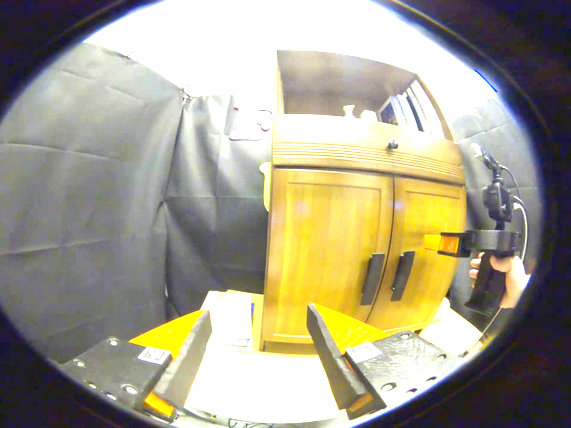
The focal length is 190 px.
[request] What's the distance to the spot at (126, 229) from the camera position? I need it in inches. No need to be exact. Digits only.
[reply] 26
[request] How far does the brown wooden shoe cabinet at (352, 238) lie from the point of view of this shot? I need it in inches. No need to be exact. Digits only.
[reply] 18
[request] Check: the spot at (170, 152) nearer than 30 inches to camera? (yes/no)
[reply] No
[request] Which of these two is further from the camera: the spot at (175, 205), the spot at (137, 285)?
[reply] spot at (175, 205)
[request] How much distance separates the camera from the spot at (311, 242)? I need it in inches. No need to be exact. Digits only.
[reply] 19
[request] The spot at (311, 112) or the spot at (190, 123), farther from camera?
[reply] spot at (190, 123)
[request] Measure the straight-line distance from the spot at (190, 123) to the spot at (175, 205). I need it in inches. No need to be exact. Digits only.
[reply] 25
